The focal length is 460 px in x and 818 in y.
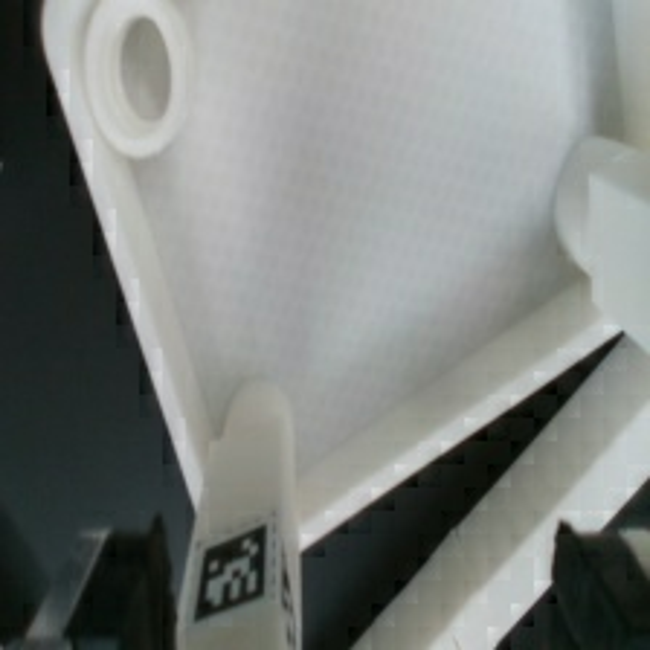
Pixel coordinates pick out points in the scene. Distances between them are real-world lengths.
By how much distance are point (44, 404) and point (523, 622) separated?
25.4 centimetres

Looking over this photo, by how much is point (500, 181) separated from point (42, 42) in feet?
0.642

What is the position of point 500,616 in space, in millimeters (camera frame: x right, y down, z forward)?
(81, 79, 217)

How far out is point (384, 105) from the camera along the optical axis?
0.197 meters

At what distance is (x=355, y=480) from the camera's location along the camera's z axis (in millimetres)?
204

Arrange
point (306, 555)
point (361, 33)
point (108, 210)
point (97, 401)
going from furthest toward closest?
point (306, 555) → point (97, 401) → point (361, 33) → point (108, 210)

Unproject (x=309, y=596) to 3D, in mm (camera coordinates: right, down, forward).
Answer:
(-11, 83, 244)

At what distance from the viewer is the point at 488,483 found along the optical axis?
0.784 feet

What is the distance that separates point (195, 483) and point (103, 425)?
0.191ft

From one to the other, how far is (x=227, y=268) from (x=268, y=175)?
0.030 metres

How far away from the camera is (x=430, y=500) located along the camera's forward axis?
0.238 m

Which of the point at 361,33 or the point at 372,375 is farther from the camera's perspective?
the point at 372,375

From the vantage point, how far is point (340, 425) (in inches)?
8.78

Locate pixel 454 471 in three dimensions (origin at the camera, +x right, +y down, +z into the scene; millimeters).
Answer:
(64, 44, 236)

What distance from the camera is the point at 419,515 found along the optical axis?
23.9 cm

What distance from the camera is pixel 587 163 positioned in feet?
0.635

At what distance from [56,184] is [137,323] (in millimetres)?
56

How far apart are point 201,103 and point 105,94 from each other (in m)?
0.038

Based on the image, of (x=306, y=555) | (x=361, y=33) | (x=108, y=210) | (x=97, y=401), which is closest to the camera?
(x=108, y=210)

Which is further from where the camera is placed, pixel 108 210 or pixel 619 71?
pixel 619 71

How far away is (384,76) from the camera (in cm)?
19.5

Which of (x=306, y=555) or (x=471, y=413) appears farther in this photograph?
(x=306, y=555)

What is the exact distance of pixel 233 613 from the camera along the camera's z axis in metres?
0.131
